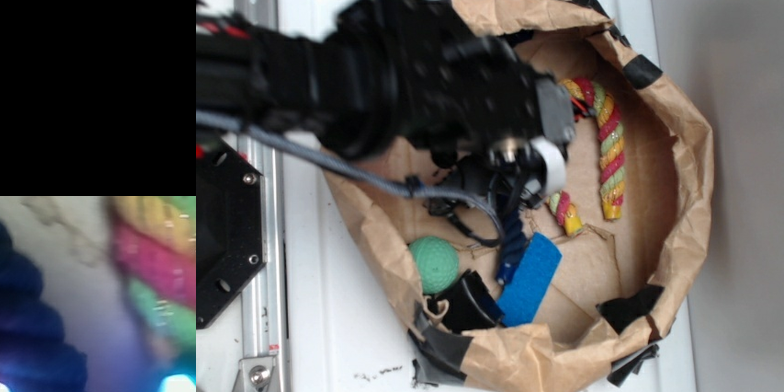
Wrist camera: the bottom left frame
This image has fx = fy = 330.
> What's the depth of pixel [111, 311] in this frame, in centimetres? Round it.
The depth is 7 cm.
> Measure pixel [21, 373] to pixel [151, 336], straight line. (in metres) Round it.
That's roughly 0.03 m.
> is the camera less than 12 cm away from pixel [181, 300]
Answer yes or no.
yes
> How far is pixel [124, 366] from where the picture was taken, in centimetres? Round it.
Roughly 7 cm from the viewpoint.
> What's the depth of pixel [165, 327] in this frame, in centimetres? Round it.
Roughly 7 cm.
